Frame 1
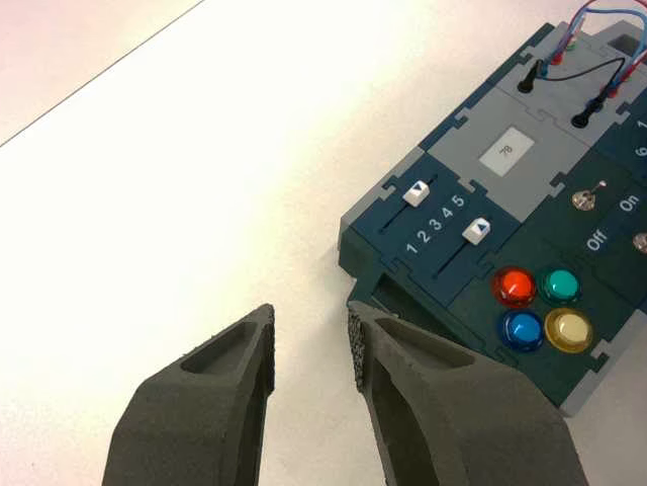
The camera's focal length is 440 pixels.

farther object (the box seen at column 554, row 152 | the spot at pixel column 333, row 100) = the spot at pixel column 333, row 100
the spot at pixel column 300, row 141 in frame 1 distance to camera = 499 mm
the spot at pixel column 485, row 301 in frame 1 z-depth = 346 mm
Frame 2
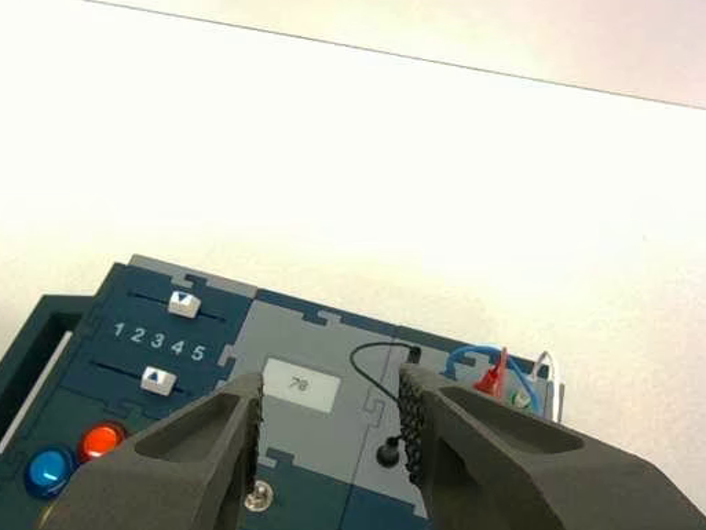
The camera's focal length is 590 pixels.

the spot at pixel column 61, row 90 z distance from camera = 646 mm
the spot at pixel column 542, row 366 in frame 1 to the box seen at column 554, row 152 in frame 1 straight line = 183 mm
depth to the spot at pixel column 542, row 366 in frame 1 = 330 mm
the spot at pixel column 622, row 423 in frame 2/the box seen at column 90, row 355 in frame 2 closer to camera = the box seen at column 90, row 355 in frame 2
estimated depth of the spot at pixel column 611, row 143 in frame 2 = 604 mm
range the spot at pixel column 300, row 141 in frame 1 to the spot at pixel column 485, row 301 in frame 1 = 268 mm
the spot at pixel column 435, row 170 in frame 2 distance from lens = 582 mm
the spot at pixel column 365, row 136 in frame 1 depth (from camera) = 501 mm
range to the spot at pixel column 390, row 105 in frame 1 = 516 mm
